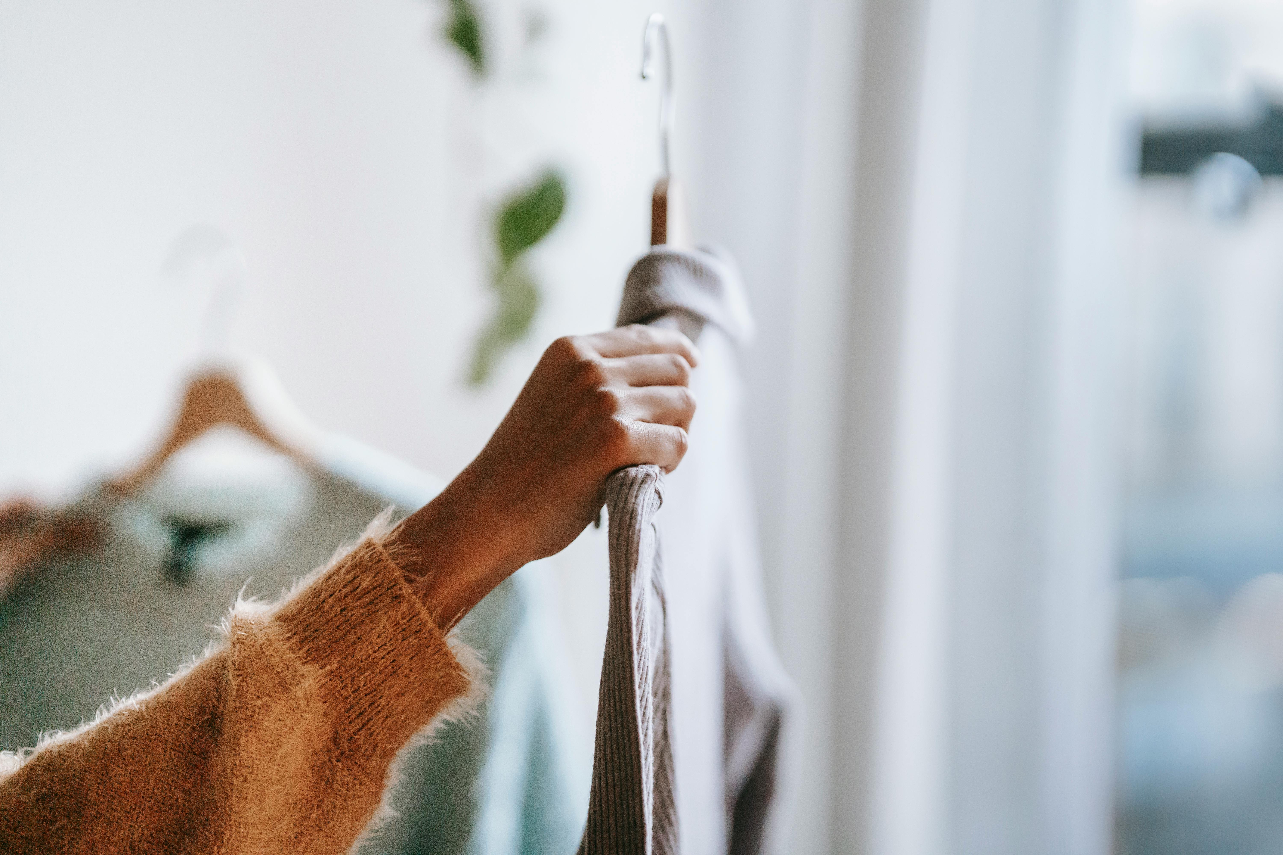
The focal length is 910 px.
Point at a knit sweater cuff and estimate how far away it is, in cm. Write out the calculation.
Position in the image: (376, 649)
Edge pixels: (322, 569), (427, 723)
Apparent size = sqrt((427 - 322)^2 + (723 - 569)^2) = 186 px
Physical size ≈ 7.8 cm
Distance from the camera = focal length * physical size / apparent size = 910 * 7.8 / 186 = 38.2 cm
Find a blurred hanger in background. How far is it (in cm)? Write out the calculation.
Position in the image: (223, 375)
Edge pixels: (203, 226), (231, 426)
Apparent size = sqrt((231 - 203)^2 + (426 - 226)^2) = 202 px
Physical size ≈ 10.8 cm
Distance from the camera = focal length * physical size / apparent size = 910 * 10.8 / 202 = 48.7 cm
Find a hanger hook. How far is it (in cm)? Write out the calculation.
Position in the image: (666, 91)
Edge pixels: (654, 13), (668, 174)
Apparent size = sqrt((668 - 654)^2 + (174 - 13)^2) = 162 px
Physical size ≈ 9.4 cm
Distance from the camera = focal length * physical size / apparent size = 910 * 9.4 / 162 = 52.8 cm
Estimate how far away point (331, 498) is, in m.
0.52
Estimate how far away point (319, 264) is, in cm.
54.3
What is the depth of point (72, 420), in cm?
42.1
